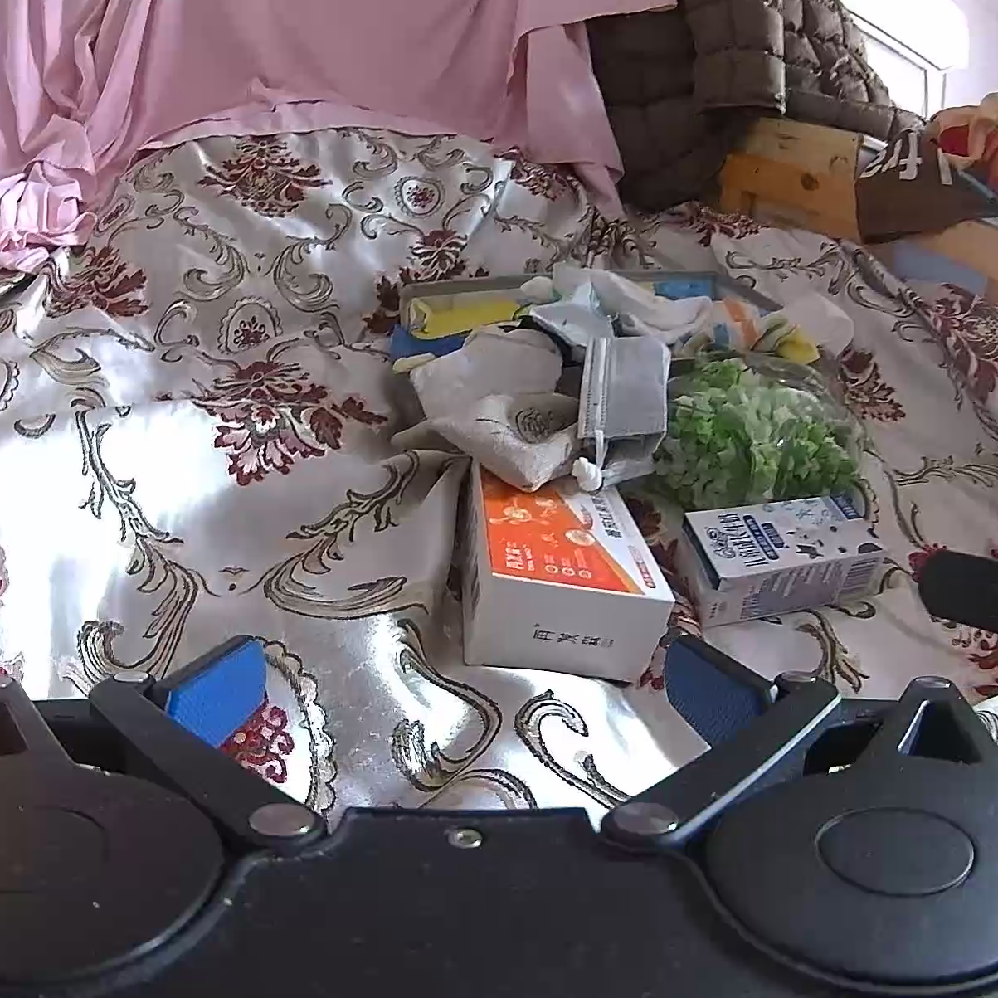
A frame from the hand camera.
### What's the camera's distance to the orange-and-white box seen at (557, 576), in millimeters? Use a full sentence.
The distance from the camera to the orange-and-white box seen at (557, 576) is 229 mm.

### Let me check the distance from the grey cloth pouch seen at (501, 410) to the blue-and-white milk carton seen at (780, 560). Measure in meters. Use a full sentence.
A string stretched from the grey cloth pouch seen at (501, 410) to the blue-and-white milk carton seen at (780, 560) would measure 0.164 m.

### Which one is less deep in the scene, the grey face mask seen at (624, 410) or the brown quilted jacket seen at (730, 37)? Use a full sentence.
From the camera's viewpoint, the closer of the grey face mask seen at (624, 410) and the brown quilted jacket seen at (730, 37) is the grey face mask.

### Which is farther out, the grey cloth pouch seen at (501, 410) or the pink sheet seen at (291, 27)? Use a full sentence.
Between the grey cloth pouch seen at (501, 410) and the pink sheet seen at (291, 27), the object deeper in the scene is the pink sheet.

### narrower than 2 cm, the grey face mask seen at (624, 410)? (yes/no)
no

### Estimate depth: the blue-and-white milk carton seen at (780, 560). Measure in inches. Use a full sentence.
The blue-and-white milk carton seen at (780, 560) appears at a camera distance of 11.0 in.

